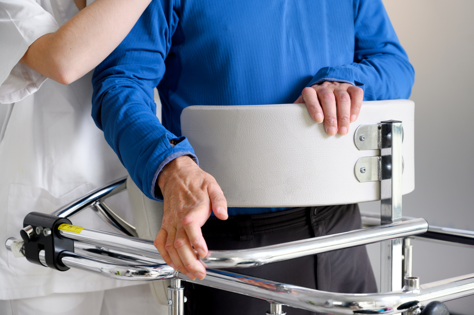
narrower than 3.8 cm, the black plastic clamp? Reply YES or NO.
NO
